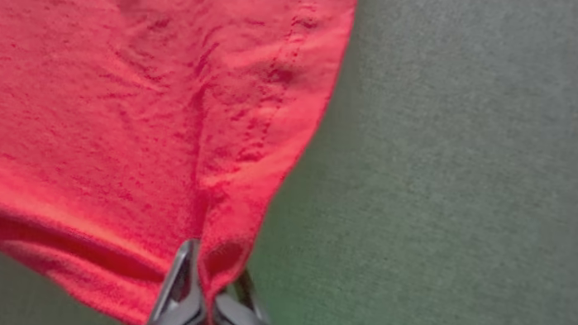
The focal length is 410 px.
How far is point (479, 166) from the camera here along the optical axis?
185mm

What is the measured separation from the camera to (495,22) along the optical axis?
204 millimetres

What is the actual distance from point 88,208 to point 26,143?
3.4cm

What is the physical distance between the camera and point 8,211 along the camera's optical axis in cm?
11.8

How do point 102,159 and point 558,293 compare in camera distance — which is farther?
point 558,293

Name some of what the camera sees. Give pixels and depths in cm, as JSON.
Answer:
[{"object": "red cloth", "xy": [69, 90], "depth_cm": 14.0}]

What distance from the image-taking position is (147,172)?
0.135 m

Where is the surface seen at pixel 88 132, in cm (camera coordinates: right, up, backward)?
(-7.1, 1.1, -13.6)

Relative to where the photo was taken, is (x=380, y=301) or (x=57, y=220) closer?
(x=57, y=220)

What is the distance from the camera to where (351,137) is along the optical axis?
6.90 inches

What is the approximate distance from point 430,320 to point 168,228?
0.106 metres

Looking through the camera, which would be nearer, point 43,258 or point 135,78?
point 43,258

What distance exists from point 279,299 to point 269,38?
0.097 meters

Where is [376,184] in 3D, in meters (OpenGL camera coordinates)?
(0.034, -0.009, -0.173)

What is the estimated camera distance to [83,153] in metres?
0.134

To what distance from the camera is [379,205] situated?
6.76 inches

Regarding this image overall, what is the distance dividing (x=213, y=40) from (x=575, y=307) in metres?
0.174

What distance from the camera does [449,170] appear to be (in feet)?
0.596
